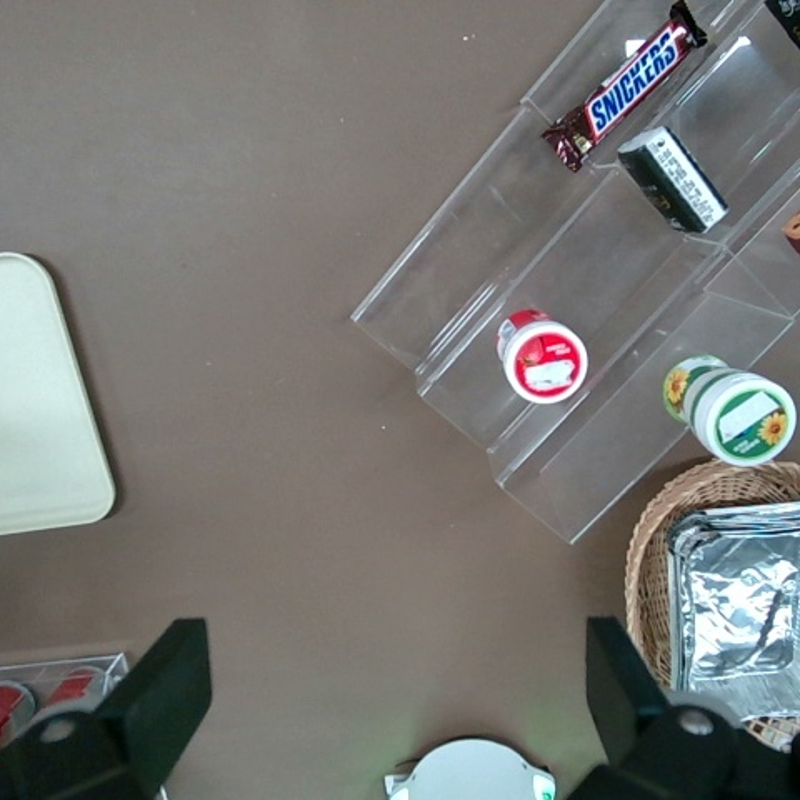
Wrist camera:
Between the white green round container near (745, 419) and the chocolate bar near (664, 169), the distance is 0.159 m.
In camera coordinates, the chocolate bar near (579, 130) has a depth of 0.472 m.
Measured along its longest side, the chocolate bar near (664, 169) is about 0.075 m.
